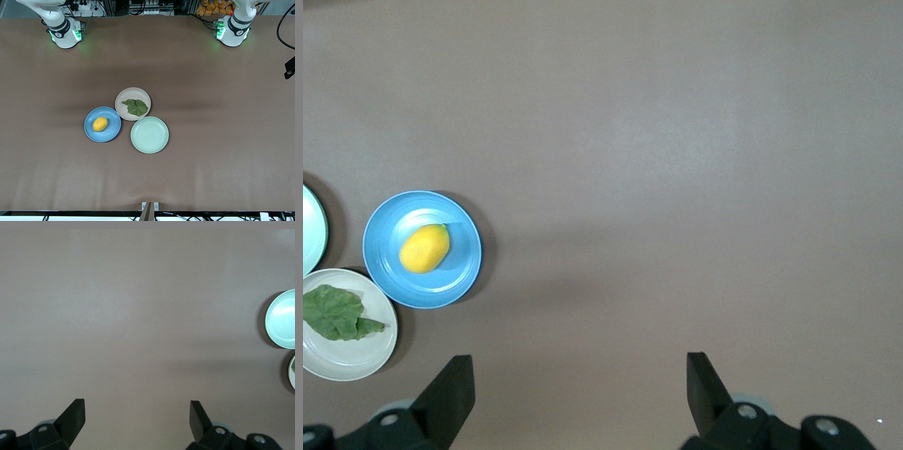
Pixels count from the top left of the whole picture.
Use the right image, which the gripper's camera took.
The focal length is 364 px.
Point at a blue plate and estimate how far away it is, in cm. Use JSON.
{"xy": [389, 274], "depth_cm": 59.7}
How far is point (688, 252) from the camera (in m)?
0.591
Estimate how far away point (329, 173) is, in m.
0.600
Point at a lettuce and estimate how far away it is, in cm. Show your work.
Pixel: (340, 315)
Opposite edges: (343, 289), (343, 340)
Span in the image = 340 - 289 = 51 px
Real span ≈ 8.7 cm
Distance from the camera = focal length × real span / span in the image = 364 × 8.7 / 51 = 62.1 cm
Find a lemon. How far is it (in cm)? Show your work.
Pixel: (425, 249)
Opposite edges: (406, 269), (447, 227)
Span in the image = √((447 - 406)² + (269 - 227)²) = 59 px
Real span ≈ 8.5 cm
Distance from the camera = focal length × real span / span in the image = 364 × 8.5 / 59 = 52.4 cm
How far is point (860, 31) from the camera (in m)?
0.551
